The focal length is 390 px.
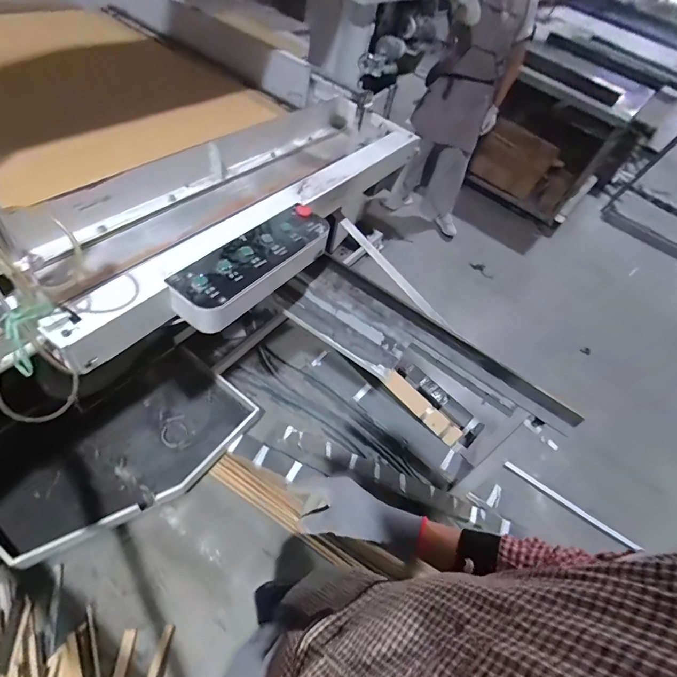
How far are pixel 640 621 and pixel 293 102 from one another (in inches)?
57.64

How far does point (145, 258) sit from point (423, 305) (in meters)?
0.78

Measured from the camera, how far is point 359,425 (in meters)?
1.65

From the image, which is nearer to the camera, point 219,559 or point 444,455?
point 219,559

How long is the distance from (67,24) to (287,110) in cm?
81.9

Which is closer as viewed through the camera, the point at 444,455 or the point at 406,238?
the point at 444,455

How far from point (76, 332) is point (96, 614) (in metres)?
0.94

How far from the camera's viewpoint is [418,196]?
9.077 feet

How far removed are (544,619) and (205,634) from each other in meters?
1.29

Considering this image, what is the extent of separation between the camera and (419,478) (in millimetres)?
1574

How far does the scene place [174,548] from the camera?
127.3 cm

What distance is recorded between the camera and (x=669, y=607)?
0.20m

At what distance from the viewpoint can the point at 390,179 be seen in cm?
164.8

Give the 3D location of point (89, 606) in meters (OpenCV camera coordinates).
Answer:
(-0.722, 0.777, 1.140)

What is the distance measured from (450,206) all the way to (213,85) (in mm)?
1828

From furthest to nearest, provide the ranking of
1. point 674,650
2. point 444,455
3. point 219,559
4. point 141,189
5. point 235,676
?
point 444,455, point 219,559, point 141,189, point 235,676, point 674,650

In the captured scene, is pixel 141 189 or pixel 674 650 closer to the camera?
pixel 674 650

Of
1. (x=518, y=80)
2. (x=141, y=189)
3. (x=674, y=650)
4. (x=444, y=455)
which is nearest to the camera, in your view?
(x=674, y=650)

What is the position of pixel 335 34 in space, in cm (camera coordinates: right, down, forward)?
(-1.1, -108.9, 141.1)

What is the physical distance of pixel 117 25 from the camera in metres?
1.38

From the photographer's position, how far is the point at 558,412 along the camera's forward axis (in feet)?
3.38

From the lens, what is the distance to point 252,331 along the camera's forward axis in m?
1.84

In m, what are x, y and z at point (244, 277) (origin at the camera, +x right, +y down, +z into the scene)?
(-0.207, -0.134, 0.869)
